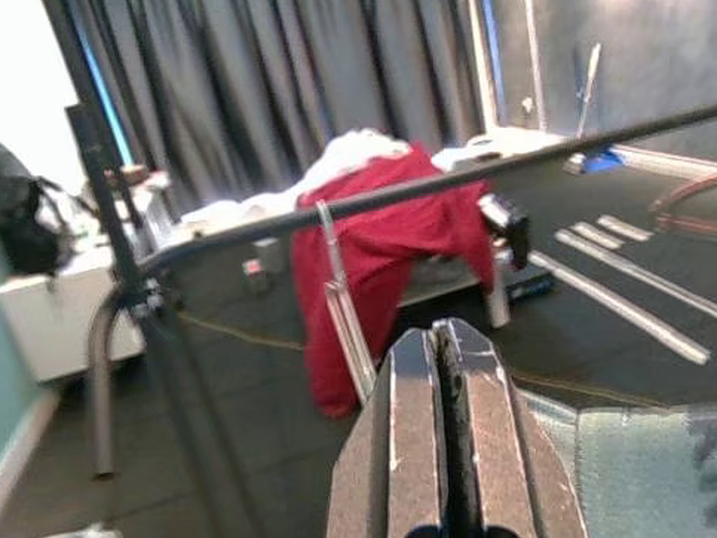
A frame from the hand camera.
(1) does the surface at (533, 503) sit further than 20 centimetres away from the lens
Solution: No
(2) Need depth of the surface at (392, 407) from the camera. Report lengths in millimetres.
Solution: About 83 millimetres.
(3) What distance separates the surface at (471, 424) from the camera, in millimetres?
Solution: Close to 80 millimetres.
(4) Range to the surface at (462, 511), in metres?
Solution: Somewhere near 0.072 metres.
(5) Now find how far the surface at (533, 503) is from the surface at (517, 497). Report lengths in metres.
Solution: It's about 0.002 metres.
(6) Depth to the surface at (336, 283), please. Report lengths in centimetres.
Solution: It's roughly 72.8 centimetres from the lens.
